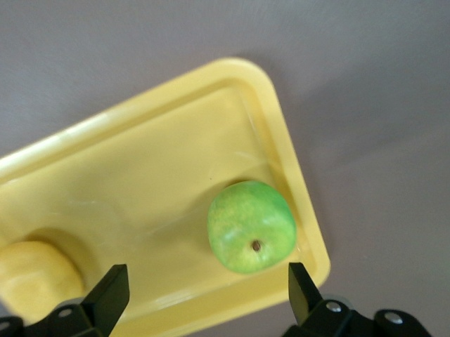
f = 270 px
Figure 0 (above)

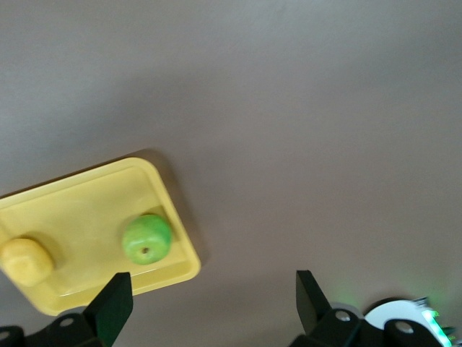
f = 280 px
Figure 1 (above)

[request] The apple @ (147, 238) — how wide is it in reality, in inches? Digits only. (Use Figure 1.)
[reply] 3.2
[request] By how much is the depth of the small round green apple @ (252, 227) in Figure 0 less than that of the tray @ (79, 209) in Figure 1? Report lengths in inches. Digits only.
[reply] 10.3
